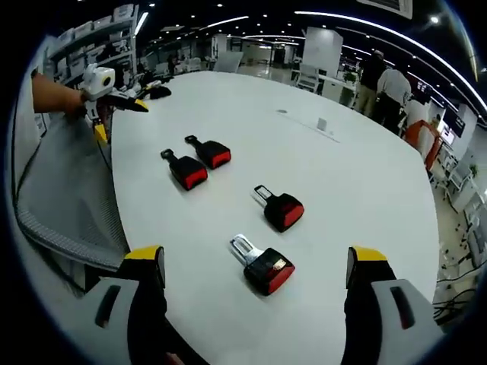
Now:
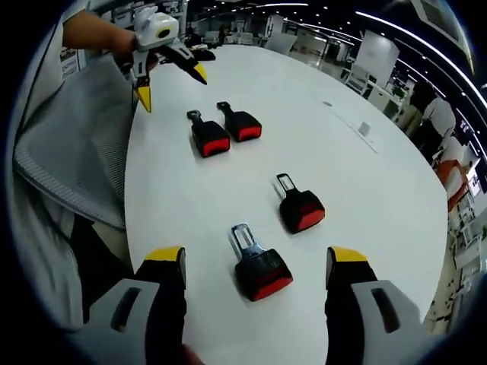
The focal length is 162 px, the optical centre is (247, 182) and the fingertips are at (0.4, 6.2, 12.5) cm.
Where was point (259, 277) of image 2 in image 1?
[266, 274]
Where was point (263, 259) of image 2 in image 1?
[265, 259]
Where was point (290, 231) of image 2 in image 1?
[278, 230]
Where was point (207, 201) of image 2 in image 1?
[201, 225]
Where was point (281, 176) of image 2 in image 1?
[258, 188]
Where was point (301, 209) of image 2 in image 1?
[282, 210]
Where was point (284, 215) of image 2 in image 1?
[269, 219]
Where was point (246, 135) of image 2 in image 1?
[219, 161]
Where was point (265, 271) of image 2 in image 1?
[270, 268]
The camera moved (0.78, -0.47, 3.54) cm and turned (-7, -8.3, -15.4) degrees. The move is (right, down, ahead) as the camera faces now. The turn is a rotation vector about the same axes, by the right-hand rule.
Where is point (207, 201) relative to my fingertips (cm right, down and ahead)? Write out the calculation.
Match in image 1: (201, 225)
Lens distortion: too large to triangulate
Estimated depth ≈ 21.2 cm
Right of the camera ≈ -5.4 cm
Down from the camera ≈ 2.5 cm
From the fingertips = (right, down, depth) - fingertips = (-5.4, 2.5, 21.2) - (0.4, 6.2, 12.5) = (-5.8, -3.7, 8.7) cm
If I closed now, would that point be between the fingertips? no
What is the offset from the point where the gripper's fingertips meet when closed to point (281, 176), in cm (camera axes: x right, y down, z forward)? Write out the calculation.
Match in image 1: (258, 188)
Lens distortion: small
Corrected for the turn = (258, 188) rotated by (7, 8.3, 15.4) degrees = (282, 174)
Disparity in y = 174 - 176 = -2 px, too small to triangulate
Estimated depth ≈ 25.1 cm
Right of the camera = (x - centre x) × depth / focal length = (281 - 247) × 25.1 / 162 = 5.3 cm
Down from the camera = (y - centre y) × depth / focal length = (176 - 182) × 25.1 / 162 = -0.9 cm
From the fingertips = (right, down, depth) - fingertips = (5.3, -0.9, 25.1) - (0.4, 6.2, 12.5) = (4.9, -7.1, 12.6) cm
If I closed now, would that point be between the fingertips? no
